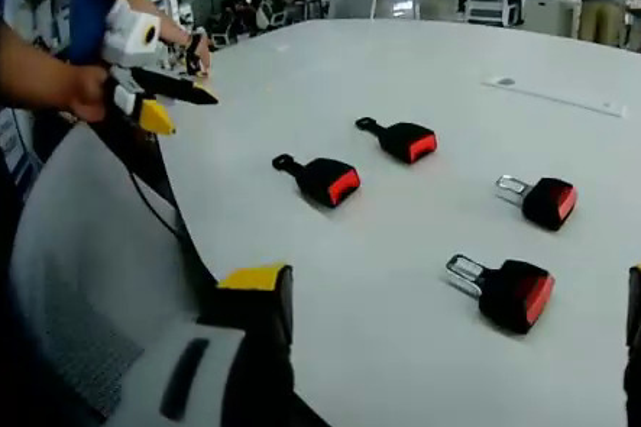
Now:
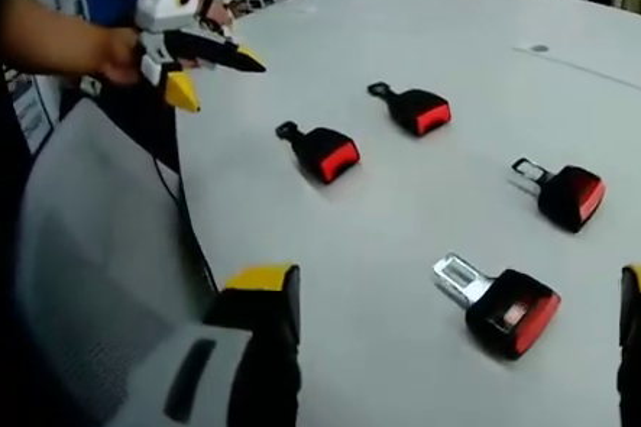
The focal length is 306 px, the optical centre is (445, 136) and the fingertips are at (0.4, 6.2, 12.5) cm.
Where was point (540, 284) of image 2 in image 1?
[537, 268]
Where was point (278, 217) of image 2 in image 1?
[289, 240]
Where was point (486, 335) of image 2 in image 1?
[496, 315]
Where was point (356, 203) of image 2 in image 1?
[361, 223]
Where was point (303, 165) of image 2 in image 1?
[305, 193]
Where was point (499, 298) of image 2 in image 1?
[504, 284]
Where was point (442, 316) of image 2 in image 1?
[455, 306]
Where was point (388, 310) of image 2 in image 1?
[407, 307]
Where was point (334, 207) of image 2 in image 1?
[342, 228]
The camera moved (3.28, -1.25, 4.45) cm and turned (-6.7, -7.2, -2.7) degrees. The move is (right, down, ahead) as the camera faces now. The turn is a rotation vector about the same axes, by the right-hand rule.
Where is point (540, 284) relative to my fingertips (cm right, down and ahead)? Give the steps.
In image 1: (537, 268)
Lens distortion: large, but it mostly cancels out here
With the camera's turn undone = (537, 268) rotated by (6.7, 7.2, 2.7) degrees = (570, 237)
Disparity in y = 237 - 284 = -47 px
Pixels from centre = 237 - 136 = 101 px
Depth = (focal length · move down - pixels from centre · move ahead) / disparity = (306 · (-1.25) - 101 · 4.45) / (-47) = (-382.5 - 449.45) / (-47) = -831.95 / (-47) = 17.7 cm
Right of the camera ≈ 6.2 cm
Down from the camera ≈ 9.7 cm
Offset = (right, down, depth) - fingertips = (6.2, 9.7, 17.7) - (0.4, 6.2, 12.5) = (5.8, 3.5, 5.2) cm
Would closing now pinch that exact spot? no
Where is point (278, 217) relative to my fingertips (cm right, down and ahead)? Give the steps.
In image 1: (289, 240)
Lens distortion: large, but it mostly cancels out here
With the camera's turn undone = (289, 240) rotated by (6.7, 7.2, 2.7) degrees = (335, 191)
Disparity in x = 335 - 278 = 57 px
Pixels from centre = 335 - 445 = -110 px
Depth = (focal length · move right - pixels from centre · move ahead) / disparity = (306 · 3.28 - (-110) · 4.45) / 57 = (1003.68 - (-489.5)) / 57 = 1493.18 / 57 = 26.2 cm
Right of the camera ≈ -16.5 cm
Down from the camera ≈ 8.0 cm
Offset = (right, down, depth) - fingertips = (-16.5, 8.0, 26.2) - (0.4, 6.2, 12.5) = (-16.9, 1.8, 13.7) cm
Would closing now pinch that exact spot? no
